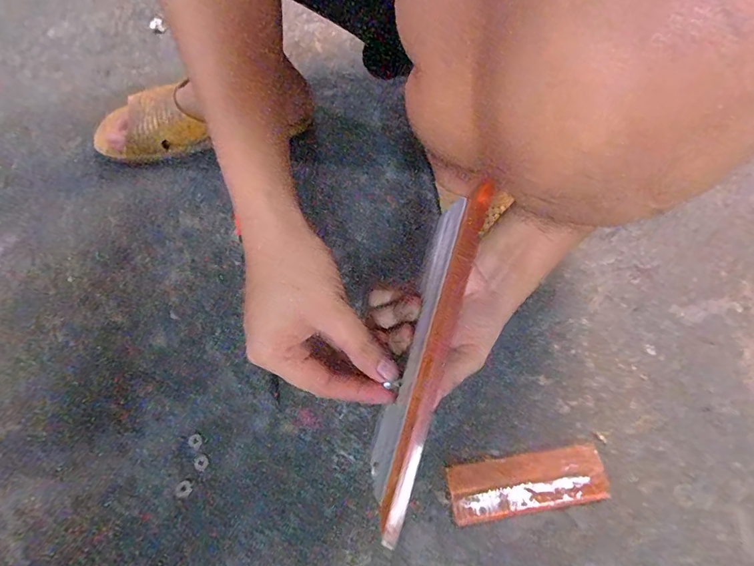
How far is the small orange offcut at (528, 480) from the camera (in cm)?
38.5
